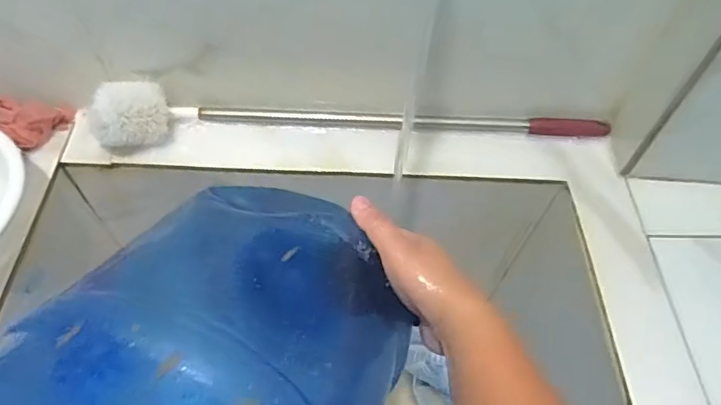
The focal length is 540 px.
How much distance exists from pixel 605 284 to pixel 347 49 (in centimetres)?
37.7

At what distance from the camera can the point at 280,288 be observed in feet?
1.20

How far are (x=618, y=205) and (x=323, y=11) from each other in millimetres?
398

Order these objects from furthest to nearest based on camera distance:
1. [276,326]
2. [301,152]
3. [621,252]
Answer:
[301,152] > [621,252] > [276,326]

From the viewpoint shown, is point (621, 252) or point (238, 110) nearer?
point (621, 252)

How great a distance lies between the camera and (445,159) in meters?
0.65

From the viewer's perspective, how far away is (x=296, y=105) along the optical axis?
65.3 cm

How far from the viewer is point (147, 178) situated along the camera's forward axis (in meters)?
0.63

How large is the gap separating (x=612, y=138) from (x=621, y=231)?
135mm

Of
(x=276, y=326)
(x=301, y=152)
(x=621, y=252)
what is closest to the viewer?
(x=276, y=326)

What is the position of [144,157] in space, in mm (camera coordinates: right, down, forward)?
(-250, -53, 623)

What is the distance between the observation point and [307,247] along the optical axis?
0.40 metres

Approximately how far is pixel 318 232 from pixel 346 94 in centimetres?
27.4

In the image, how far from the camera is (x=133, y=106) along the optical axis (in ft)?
1.89

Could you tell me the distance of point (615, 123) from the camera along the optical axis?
0.66m

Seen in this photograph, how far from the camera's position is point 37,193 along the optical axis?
1.911ft

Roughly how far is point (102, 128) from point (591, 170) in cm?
55.2

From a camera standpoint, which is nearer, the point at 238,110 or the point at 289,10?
the point at 289,10

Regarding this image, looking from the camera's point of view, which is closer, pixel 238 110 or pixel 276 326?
pixel 276 326

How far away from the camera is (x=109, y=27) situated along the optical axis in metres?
0.56

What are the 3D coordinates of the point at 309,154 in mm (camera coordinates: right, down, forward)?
(-60, -57, 639)

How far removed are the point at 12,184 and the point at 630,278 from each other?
61.0cm

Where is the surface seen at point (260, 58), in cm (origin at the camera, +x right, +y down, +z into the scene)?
(-11.4, -16.5, 61.6)
